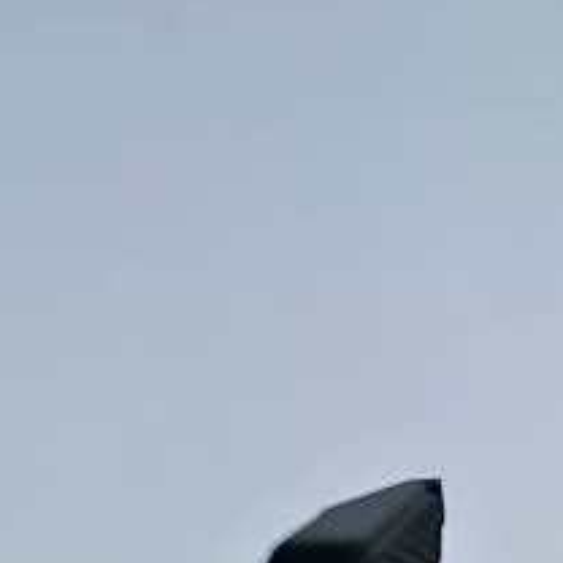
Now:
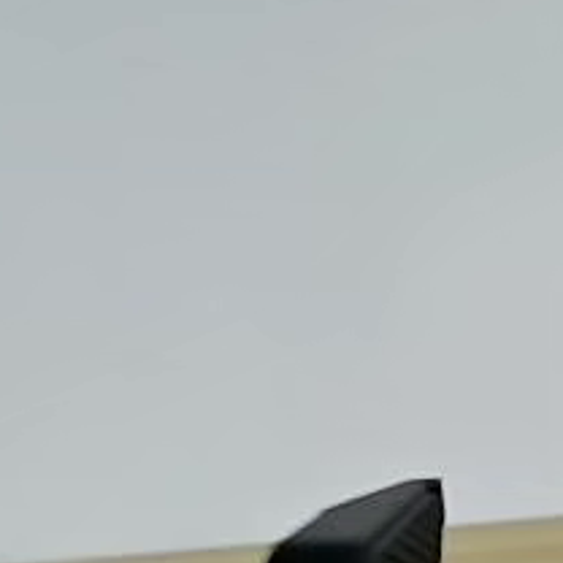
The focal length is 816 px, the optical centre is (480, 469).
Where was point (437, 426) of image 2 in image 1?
out of view
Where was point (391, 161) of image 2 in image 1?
[235, 355]
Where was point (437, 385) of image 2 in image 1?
hidden
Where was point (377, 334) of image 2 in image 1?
[226, 513]
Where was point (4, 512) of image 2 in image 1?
out of view
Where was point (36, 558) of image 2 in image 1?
out of view
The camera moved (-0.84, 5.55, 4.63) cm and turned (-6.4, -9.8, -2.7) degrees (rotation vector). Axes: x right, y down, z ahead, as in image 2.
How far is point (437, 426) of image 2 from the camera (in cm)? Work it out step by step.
Same point in image 1: out of view, so can't triangulate
Depth by eye ≈ 61.9 cm
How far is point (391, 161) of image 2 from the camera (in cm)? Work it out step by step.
Same point in image 1: (235, 355)
Lens distortion: small
With the camera's turn undone = (235, 355) rotated by (6.4, 9.8, 2.7) degrees = (385, 258)
Parallax in y = 258 − 161 = 97 px
Pixels from centre = 258 − 469 = -211 px
Depth = (focal length × move down − pixels from centre × move ahead) ÷ parallax = (816 × 5.55 − (-211) × 4.63) ÷ 97 = (4528.8 − (-976.93)) ÷ 97 = 5505.73 ÷ 97 = 56.8 cm
